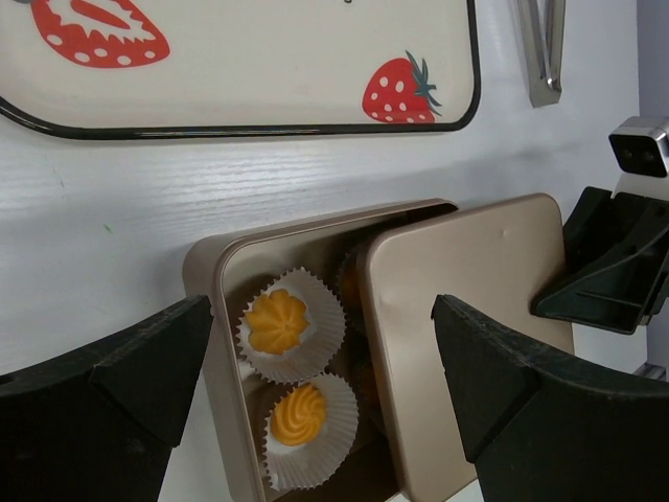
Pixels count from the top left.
If the gripper slid straight sideways into the lid at (x=491, y=256), which side of the lid at (x=491, y=256), as the camera sees it, would not take the hit, left or right?
(A) left
(B) right
B
Facing the lens head-on, would the lid at (x=491, y=256) be off to your right or left?
(A) left
(B) right
A
